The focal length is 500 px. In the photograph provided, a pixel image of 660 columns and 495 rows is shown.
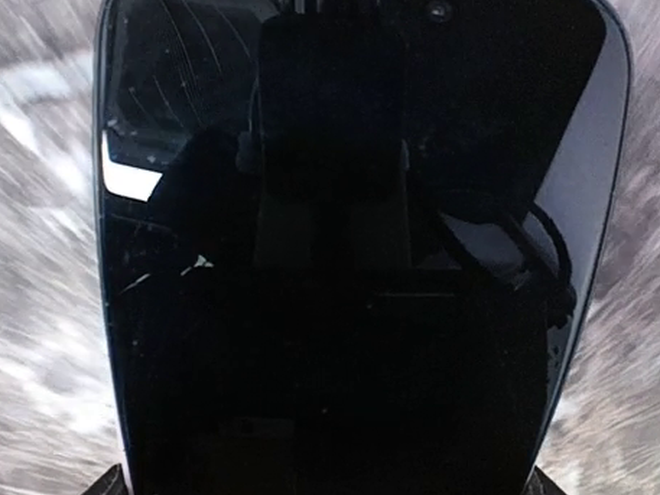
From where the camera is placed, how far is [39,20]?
0.137m

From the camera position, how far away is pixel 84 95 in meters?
0.138

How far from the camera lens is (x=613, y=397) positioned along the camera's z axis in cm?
13.6

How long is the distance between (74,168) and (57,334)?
54 mm

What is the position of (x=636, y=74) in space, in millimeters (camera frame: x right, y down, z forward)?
(98, -55, 131)

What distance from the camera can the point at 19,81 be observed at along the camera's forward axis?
13.8cm

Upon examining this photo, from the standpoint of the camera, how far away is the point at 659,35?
5.09 inches

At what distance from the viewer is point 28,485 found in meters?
0.146

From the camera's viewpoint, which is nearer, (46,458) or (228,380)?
(228,380)

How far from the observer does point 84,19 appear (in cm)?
13.6

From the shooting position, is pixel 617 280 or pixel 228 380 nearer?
pixel 228 380

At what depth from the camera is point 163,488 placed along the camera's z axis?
0.081 m

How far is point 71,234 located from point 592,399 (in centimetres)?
17.2

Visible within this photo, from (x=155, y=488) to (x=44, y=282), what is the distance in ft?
0.298

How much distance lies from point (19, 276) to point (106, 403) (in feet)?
0.168

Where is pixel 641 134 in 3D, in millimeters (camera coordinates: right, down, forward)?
(98, -35, 132)

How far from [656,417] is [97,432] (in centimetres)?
18.7

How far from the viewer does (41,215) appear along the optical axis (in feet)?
0.461

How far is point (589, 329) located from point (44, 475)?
19.1cm

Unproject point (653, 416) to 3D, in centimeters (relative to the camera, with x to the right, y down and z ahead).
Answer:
(10.9, 5.7, 13.6)
